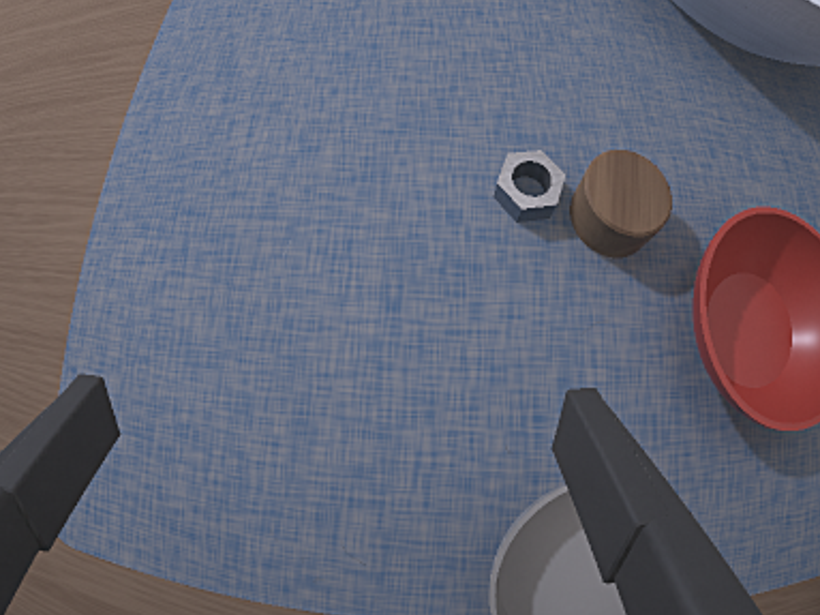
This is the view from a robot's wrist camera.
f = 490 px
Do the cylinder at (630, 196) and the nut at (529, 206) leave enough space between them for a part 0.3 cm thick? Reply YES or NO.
YES
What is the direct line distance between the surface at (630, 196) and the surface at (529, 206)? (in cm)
4.0 cm
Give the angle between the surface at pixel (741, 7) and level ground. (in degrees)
67 deg
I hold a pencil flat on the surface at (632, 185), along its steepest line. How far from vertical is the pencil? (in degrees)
90 deg
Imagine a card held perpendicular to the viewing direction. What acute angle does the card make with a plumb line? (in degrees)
76 deg
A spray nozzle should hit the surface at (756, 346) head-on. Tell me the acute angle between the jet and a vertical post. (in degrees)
0 deg
